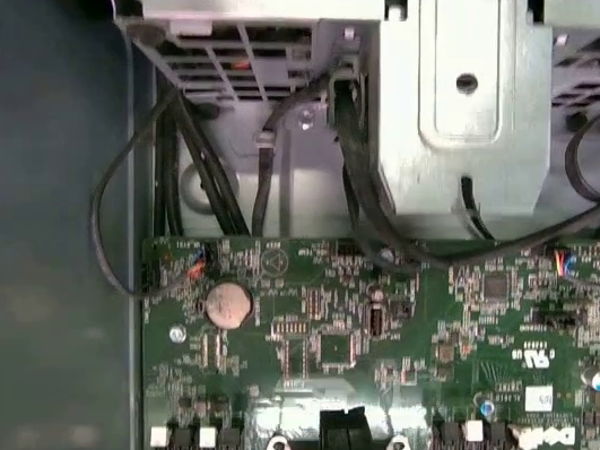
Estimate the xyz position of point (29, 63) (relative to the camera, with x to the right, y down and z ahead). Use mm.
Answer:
(-76, -45, 131)

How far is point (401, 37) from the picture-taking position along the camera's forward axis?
0.405 ft

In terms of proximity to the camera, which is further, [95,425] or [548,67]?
[95,425]

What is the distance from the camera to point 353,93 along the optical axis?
0.477 ft

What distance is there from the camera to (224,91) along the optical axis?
0.638 ft

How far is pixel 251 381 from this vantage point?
20.5 centimetres

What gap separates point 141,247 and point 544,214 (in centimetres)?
19.3

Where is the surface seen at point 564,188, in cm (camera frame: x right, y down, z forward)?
(13.1, -1.8, 21.6)

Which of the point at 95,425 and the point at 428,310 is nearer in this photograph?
the point at 95,425

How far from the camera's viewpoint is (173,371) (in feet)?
0.674

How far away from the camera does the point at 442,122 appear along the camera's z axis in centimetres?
12.2

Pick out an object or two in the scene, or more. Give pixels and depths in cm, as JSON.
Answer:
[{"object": "green motherboard", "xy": [411, 308], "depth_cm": 20.2}, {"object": "metal drive cage", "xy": [468, 115], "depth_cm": 12.2}]

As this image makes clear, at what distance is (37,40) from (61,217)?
52 mm

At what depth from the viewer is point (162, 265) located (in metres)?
0.205

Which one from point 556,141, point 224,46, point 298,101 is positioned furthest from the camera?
point 556,141

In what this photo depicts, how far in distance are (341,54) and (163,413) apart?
171 millimetres

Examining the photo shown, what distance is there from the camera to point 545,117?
4.79 inches

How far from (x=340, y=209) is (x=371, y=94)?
0.091 meters
